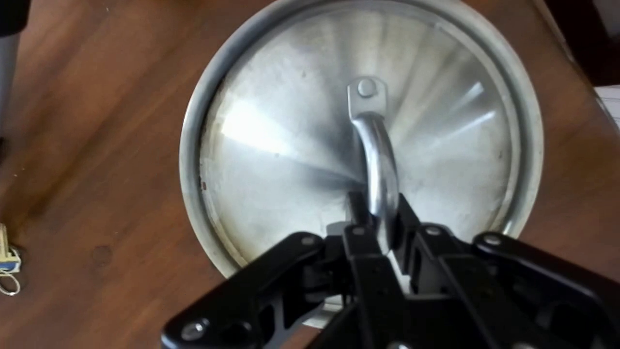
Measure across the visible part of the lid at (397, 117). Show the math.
Physical size ≈ 18.8 cm
Edge pixels: (181, 148), (535, 99)
Size in pixels = √((535 − 181)² + (148 − 99)²) = 357 px
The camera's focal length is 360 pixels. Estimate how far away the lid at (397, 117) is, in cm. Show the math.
Distance from the camera = focal length × physical size ÷ size in pixels = 360 × 18.8 ÷ 357 = 19.0 cm
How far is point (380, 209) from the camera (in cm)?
15.3
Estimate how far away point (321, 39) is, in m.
0.17
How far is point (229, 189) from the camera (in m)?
0.19
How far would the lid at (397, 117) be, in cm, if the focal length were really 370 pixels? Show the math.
Distance from the camera = focal length × physical size ÷ size in pixels = 370 × 18.8 ÷ 357 = 19.5 cm
